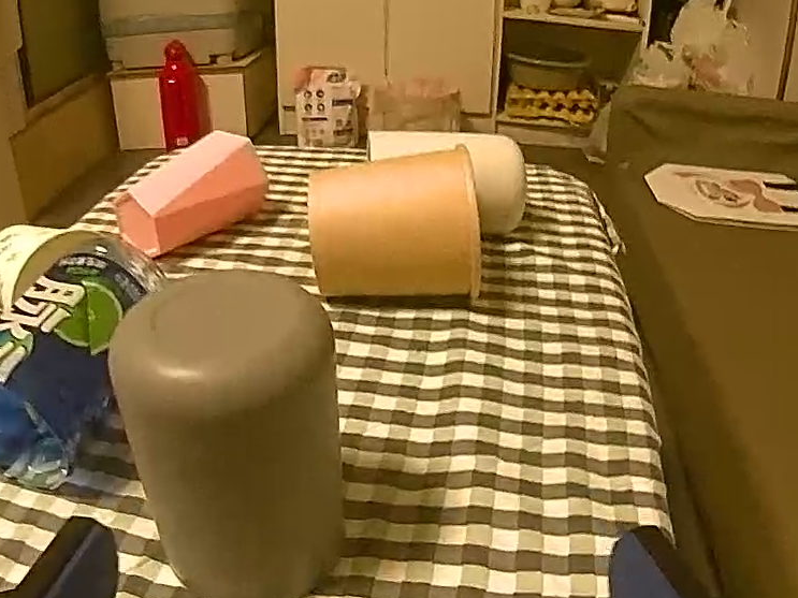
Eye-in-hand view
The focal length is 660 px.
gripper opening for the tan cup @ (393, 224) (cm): 9
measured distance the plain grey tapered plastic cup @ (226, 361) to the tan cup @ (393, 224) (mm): 183
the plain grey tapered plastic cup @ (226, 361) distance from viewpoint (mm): 174
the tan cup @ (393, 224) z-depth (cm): 34
